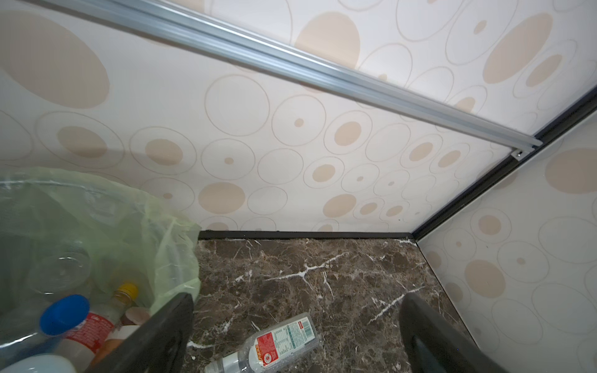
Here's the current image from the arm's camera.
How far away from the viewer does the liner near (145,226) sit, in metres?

Depth: 0.210 metres.

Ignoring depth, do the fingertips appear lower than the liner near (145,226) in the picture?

Yes.

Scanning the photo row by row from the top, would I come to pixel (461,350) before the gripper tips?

No.

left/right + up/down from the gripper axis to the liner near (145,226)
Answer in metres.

You'd move 0.152 metres to the left and 0.041 metres down.

